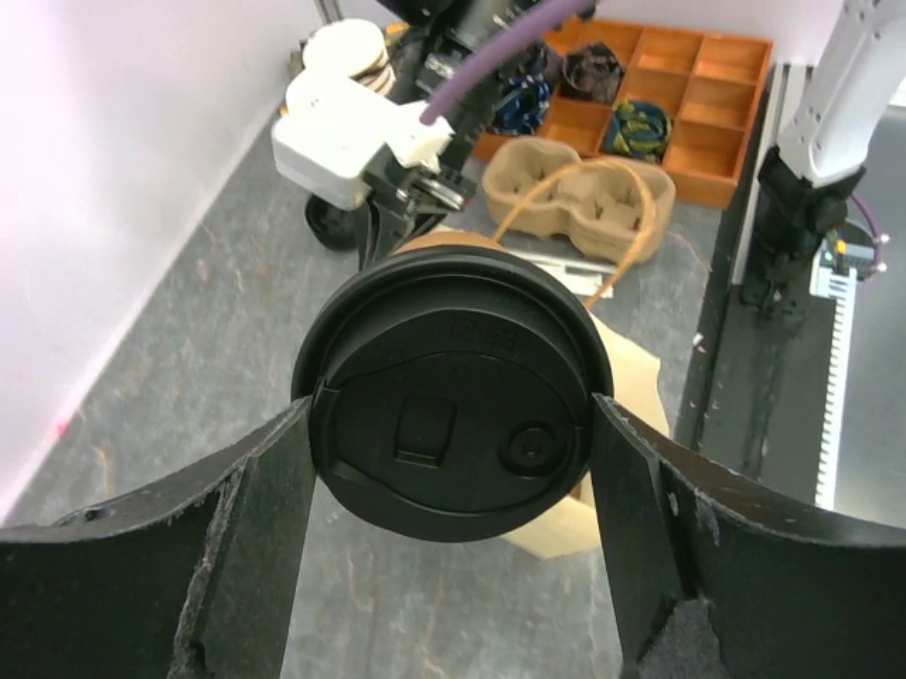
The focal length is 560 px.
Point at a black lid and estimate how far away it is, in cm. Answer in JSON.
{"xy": [453, 410], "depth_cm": 13.8}
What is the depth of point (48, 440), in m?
0.689
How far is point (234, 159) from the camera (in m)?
0.862
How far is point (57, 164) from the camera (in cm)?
62.2
